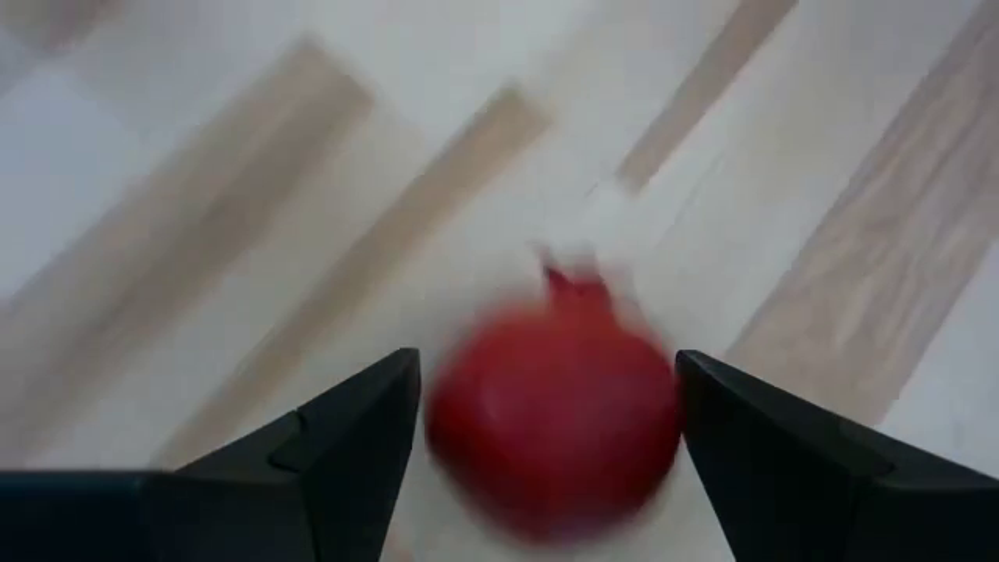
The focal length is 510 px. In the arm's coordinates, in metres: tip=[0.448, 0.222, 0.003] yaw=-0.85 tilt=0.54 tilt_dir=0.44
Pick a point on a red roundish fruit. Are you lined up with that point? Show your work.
Red roundish fruit: pixel (556, 422)
Spot straight below the gripper: (550, 370)
Offset right in the image ≈ -0.007 m
Offset up in the image ≈ -0.008 m
Image right, in the arm's axes = (cos(yaw), sin(yaw)) = (cos(-0.85), sin(-0.85)) = (0.660, -0.751)
Image up, in the arm's axes = (-sin(yaw), cos(yaw)) = (0.751, 0.660)
Move = offset right × image right + offset up × image up = -0.007 × (0.660, -0.751) + (-0.008) × (0.751, 0.660) = (-0.011, 0.000) m
New position = tip + move = (0.448, 0.222) + (-0.011, 0.000) = (0.437, 0.222) m
Length of the move = √((-0.011)² + 0.000²) = 0.011 m
Lined up (within 0.02 m)? 0.011 < 0.02, so yes
